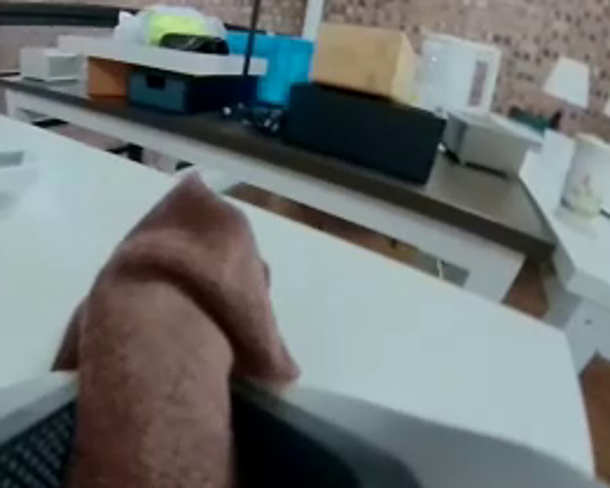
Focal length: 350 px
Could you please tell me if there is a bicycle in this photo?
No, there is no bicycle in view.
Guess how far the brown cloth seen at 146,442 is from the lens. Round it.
approx. 7 cm
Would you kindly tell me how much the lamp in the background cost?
Sorry, the photo can't tell.
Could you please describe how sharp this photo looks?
The photo looks rather soft and blurry, with little fine detail visible.
